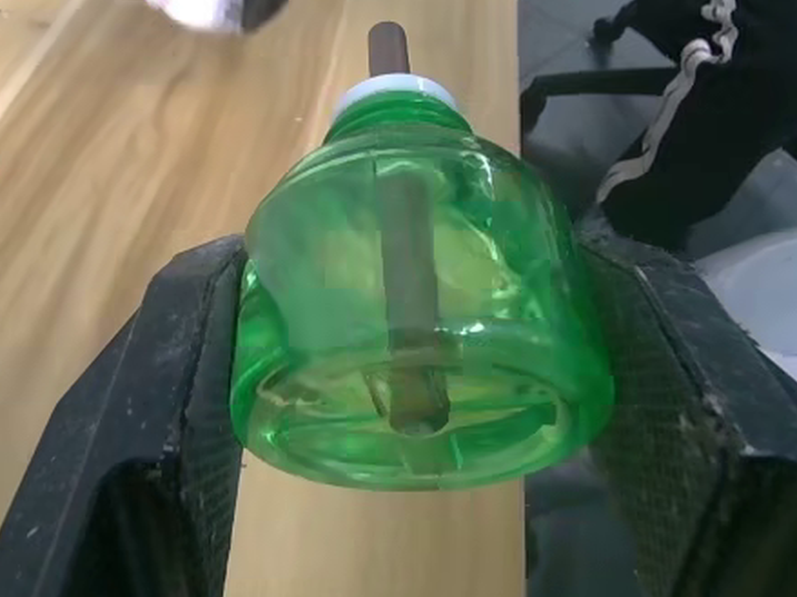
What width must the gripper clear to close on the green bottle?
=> roughly 39 millimetres
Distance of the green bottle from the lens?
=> roughly 69 millimetres
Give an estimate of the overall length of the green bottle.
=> roughly 59 millimetres
